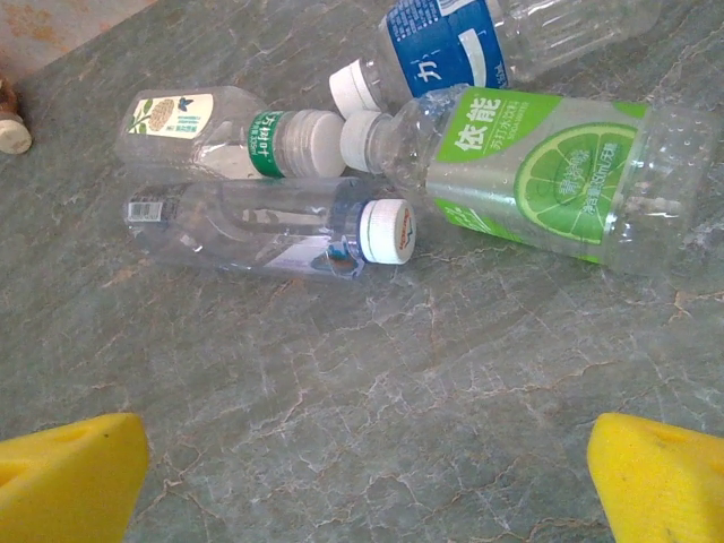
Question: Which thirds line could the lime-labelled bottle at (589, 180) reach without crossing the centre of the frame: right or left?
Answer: right

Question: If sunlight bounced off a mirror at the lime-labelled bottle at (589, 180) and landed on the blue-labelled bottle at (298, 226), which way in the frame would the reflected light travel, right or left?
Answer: left

